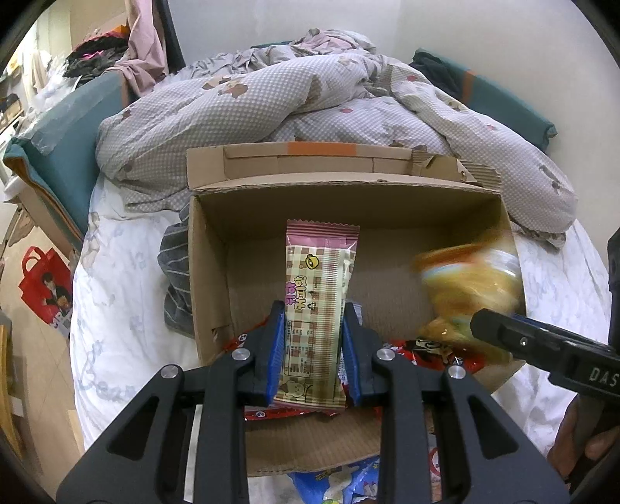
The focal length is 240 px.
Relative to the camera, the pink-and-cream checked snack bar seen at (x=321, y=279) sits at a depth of 0.11 metres.
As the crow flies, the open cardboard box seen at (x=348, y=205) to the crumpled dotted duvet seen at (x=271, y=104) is 0.23 metres.
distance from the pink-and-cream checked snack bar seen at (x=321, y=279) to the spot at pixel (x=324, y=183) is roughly 0.06 metres
